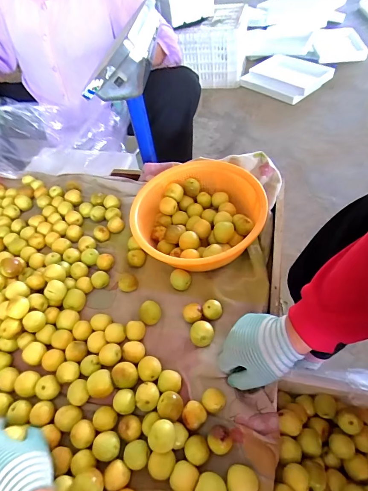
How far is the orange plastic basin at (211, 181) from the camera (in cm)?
65.2
